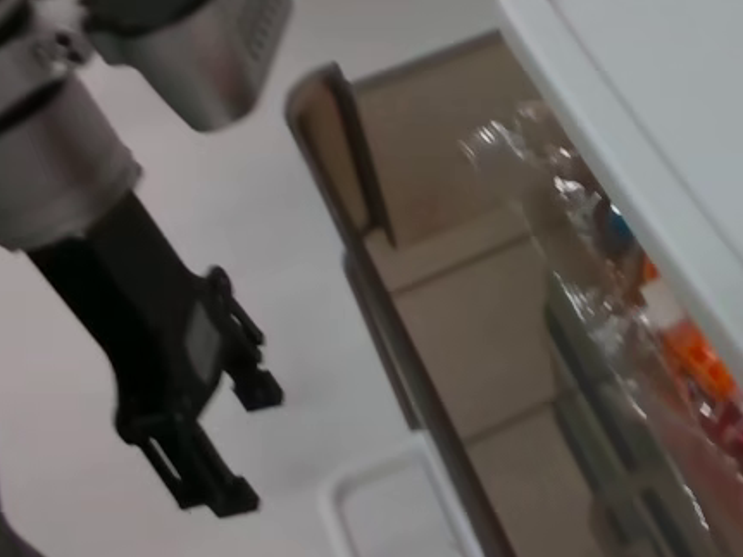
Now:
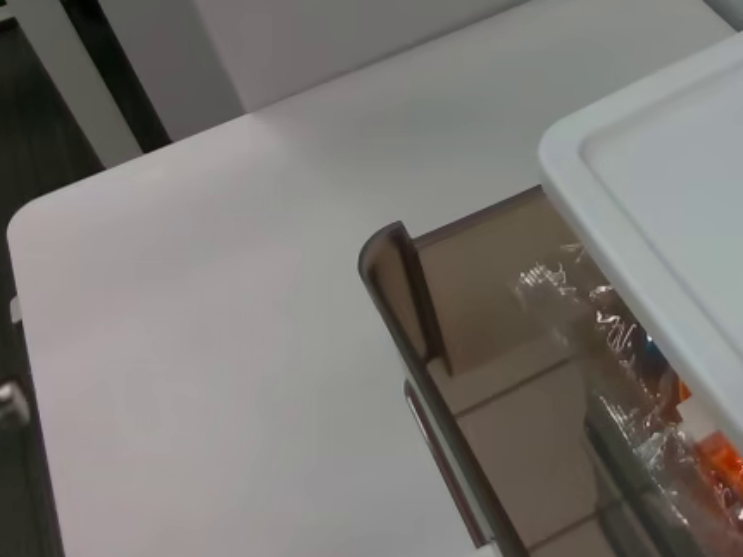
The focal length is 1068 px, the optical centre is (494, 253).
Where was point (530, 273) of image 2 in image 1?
[484, 132]
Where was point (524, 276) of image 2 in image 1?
[478, 136]
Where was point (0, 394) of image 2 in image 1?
out of view
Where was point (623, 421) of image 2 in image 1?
[580, 303]
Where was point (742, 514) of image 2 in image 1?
[706, 410]
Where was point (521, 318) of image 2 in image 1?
[473, 184]
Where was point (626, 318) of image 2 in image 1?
[589, 186]
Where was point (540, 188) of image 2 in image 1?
[498, 32]
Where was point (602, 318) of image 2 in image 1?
[561, 184]
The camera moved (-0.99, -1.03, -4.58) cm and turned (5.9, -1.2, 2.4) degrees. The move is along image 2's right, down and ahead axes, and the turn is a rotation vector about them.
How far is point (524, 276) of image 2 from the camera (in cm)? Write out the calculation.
In image 1: (478, 136)
Lens distortion: small
Corrected for the turn = (478, 136) rotated by (-5.9, 1.2, -2.4) degrees = (498, 247)
Parallax in y = 247 - 276 = -29 px
Pixels from centre = 247 - 253 = -6 px
Depth = (focal length · move down - pixels from centre · move ahead) / parallax = (1068 · (-1.03) - (-6) · (-4.58)) / (-29) = (-1100.04 - 27.48) / (-29) = -1127.52 / (-29) = 38.9 cm
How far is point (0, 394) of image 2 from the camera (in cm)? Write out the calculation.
In image 1: out of view, so can't triangulate
Estimated depth ≈ 165.7 cm
